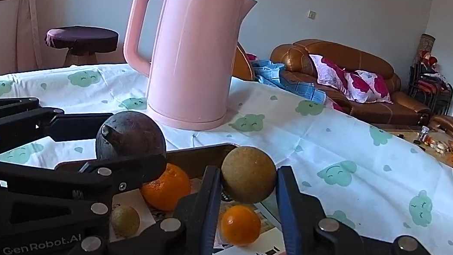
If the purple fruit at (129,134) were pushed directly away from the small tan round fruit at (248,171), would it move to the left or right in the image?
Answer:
left
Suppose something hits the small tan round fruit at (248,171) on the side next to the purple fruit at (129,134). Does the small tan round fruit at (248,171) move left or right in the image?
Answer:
right
